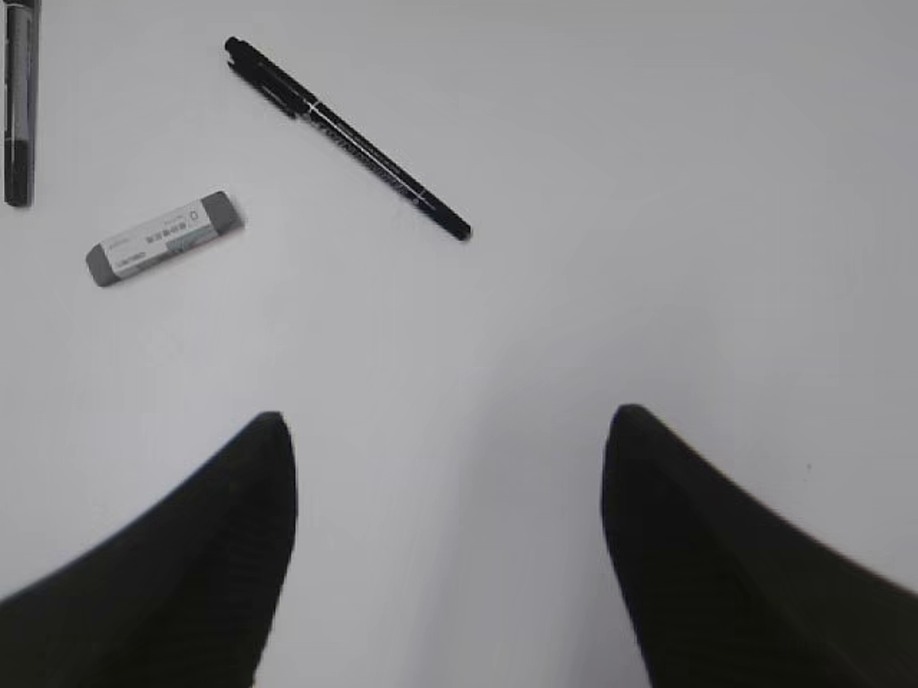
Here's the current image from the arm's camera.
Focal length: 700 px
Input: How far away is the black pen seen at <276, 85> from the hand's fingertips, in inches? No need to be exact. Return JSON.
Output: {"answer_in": 10}
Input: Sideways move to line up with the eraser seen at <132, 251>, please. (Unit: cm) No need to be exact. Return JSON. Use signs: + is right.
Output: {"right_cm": -13}
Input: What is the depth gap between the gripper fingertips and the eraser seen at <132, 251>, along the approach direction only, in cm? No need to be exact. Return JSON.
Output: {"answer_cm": 18}
